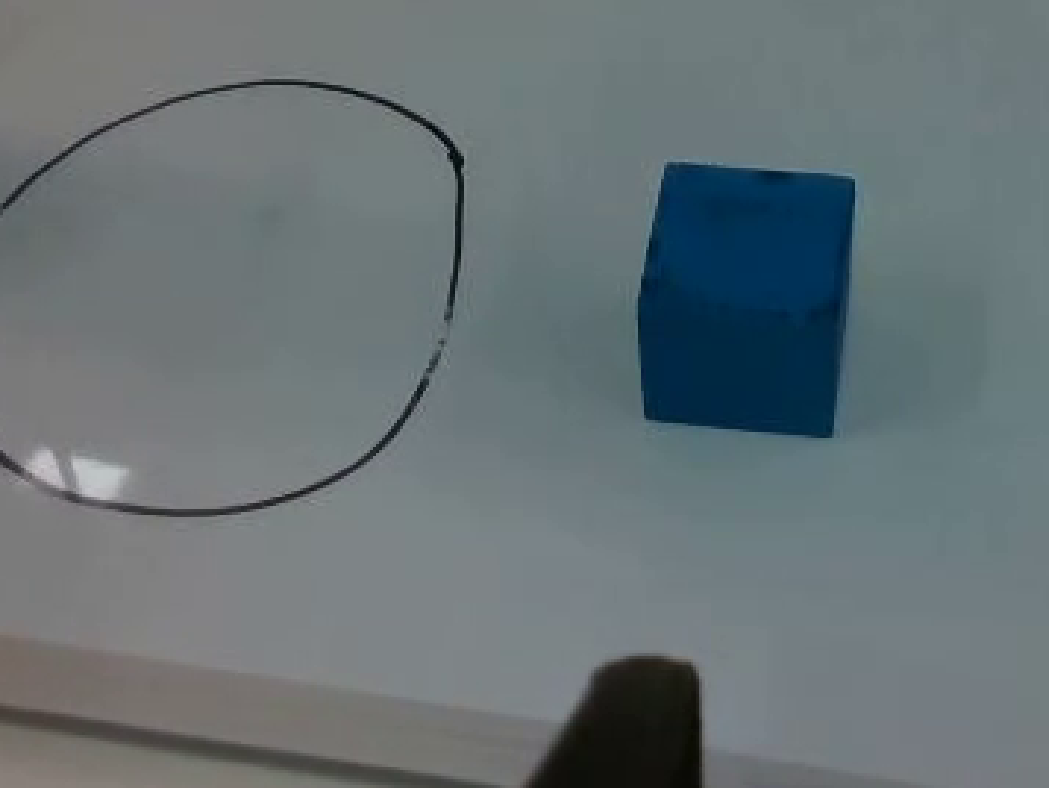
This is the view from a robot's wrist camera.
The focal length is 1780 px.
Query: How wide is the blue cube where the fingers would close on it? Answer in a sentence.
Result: I'd say 2 inches.
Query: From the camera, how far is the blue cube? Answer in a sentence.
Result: It's roughly 17 inches from the lens.
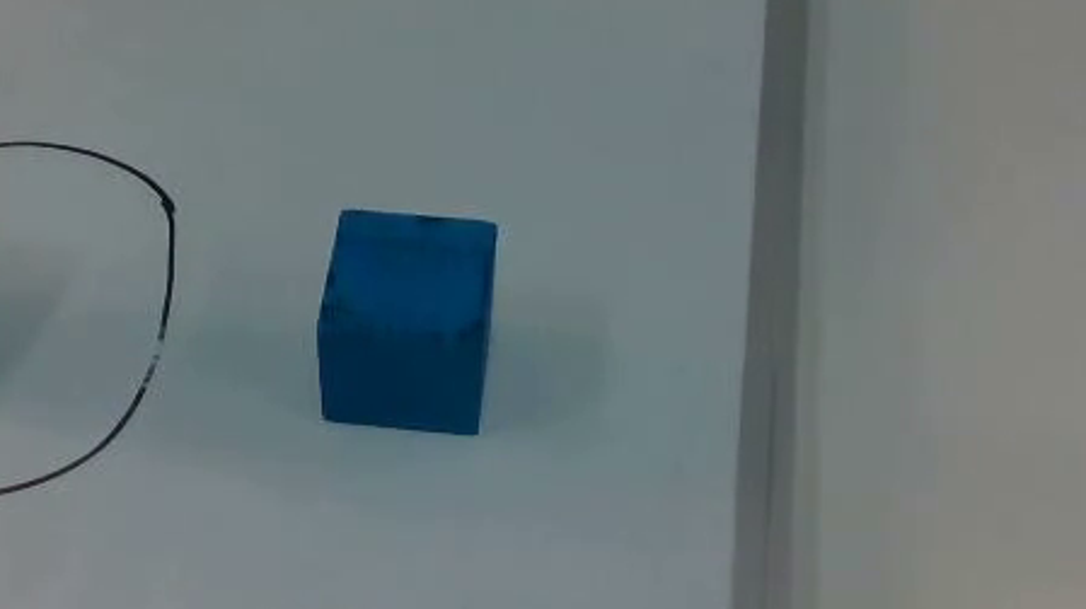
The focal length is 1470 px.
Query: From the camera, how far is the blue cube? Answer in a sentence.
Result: It's roughly 17 inches from the lens.
